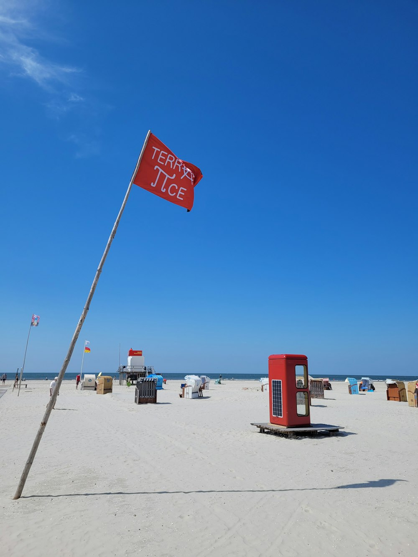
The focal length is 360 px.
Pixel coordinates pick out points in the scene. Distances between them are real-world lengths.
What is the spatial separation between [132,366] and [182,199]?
43648mm

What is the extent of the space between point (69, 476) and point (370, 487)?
571cm

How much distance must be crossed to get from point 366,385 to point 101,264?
36008 millimetres

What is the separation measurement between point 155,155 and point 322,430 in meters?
9.68

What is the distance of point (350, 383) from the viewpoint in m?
34.1

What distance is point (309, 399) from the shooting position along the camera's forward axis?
11758 mm

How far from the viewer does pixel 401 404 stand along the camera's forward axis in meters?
21.9

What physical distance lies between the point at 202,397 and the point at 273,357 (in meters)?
16.8

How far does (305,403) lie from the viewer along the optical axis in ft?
38.2

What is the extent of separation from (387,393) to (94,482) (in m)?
23.6

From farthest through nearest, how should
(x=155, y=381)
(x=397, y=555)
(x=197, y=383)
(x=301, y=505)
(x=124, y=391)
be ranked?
(x=124, y=391), (x=197, y=383), (x=155, y=381), (x=301, y=505), (x=397, y=555)

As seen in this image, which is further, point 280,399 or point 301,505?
point 280,399

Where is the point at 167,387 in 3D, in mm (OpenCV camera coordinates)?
(-4875, 12837, 41812)

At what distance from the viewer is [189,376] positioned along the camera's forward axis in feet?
95.3

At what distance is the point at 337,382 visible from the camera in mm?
70000

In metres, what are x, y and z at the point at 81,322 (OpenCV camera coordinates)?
(-2.26, 0.78, 6.33)

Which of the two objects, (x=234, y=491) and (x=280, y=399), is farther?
(x=280, y=399)

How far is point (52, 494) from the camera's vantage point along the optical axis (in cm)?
593

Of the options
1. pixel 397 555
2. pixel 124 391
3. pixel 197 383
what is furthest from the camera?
pixel 124 391

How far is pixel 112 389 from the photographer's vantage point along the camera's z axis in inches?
1446

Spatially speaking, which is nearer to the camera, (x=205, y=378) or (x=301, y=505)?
(x=301, y=505)

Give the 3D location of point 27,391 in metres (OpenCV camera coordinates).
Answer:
(-17.34, 10.80, 34.12)

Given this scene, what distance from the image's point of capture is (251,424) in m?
13.1
